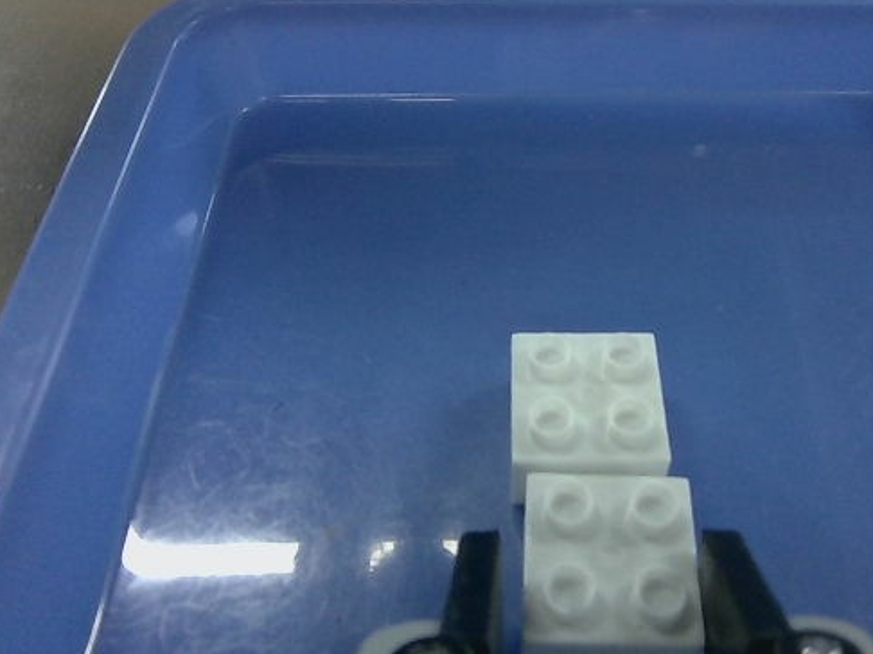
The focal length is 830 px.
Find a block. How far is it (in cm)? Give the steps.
Pixel: (609, 539)
Opposite edges: (523, 572), (695, 577)
Apparent size = sqrt((695 - 523)**2 + (577 - 572)**2) = 172 px
Physical size ~ 3.1 cm
Distance = focal length * physical size / apparent size = 830 * 3.1 / 172 = 15.0 cm
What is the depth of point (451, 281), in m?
0.22
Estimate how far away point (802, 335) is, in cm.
21.2
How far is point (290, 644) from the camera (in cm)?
16.0
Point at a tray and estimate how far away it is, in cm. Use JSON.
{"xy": [338, 182], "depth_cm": 24.4}
